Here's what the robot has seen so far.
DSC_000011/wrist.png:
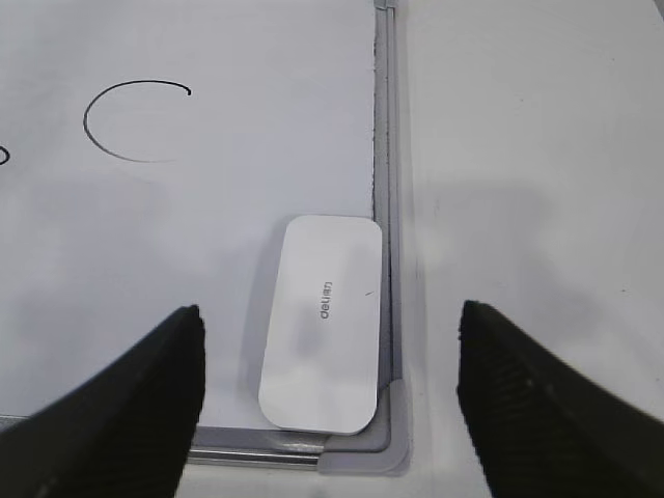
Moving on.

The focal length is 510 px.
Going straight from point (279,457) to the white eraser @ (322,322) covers 7.2cm.
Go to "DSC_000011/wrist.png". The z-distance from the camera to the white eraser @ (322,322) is 28.0cm.
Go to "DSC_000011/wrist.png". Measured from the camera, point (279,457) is 26.6cm away.
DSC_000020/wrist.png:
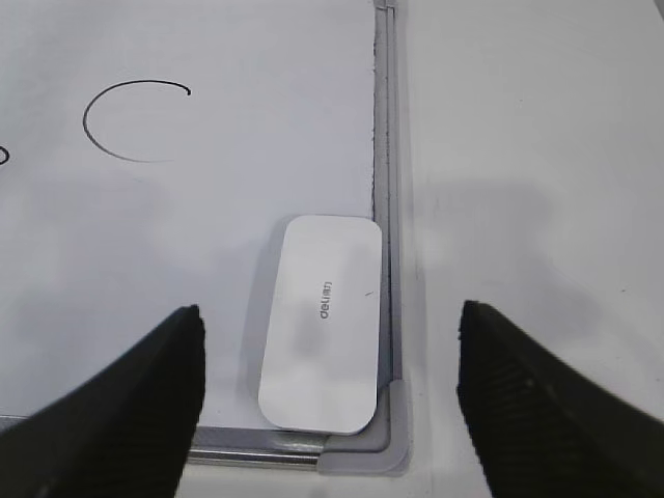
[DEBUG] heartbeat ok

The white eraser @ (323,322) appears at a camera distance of 28.0cm.
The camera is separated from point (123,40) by 48.1cm.
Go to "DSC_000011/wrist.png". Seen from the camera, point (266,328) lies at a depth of 31.6cm.
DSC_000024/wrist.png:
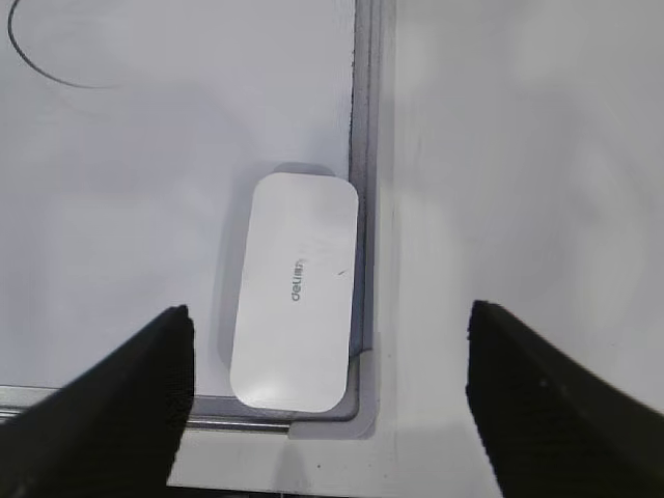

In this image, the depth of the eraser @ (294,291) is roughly 27.7cm.
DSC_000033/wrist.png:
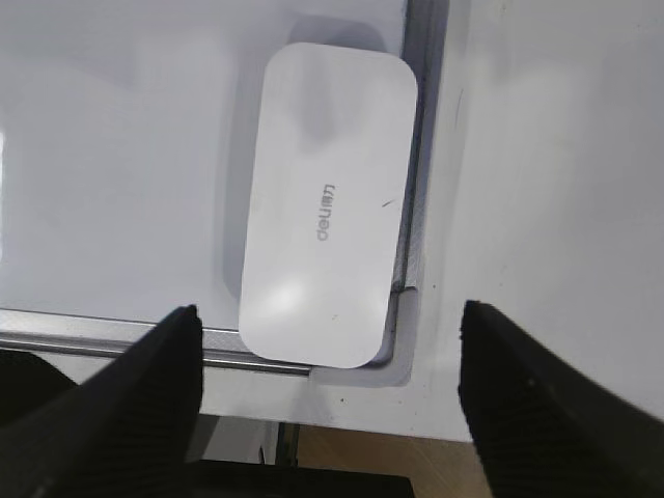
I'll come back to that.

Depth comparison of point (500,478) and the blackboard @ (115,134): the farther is the blackboard @ (115,134).
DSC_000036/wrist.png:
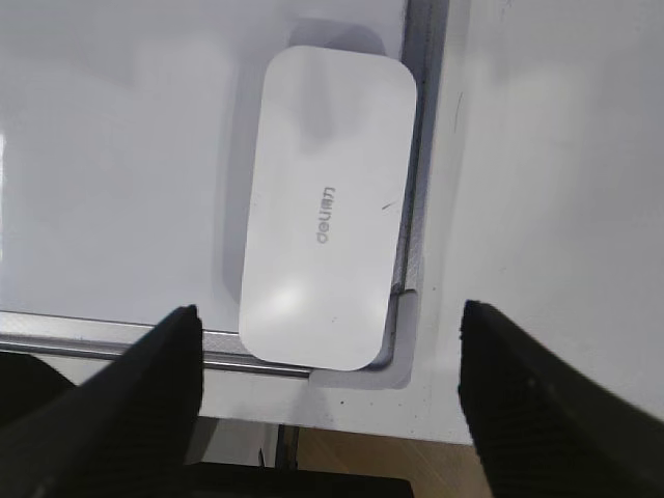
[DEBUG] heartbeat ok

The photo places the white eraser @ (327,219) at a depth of 20.6cm.
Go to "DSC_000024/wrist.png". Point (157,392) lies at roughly 9.7cm from the camera.
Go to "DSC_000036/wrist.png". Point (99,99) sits 23.5cm from the camera.
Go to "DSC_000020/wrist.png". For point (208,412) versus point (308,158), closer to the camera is point (208,412).
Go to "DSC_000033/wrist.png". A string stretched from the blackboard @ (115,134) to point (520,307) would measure 21.1cm.
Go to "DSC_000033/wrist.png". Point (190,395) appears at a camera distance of 11.1cm.
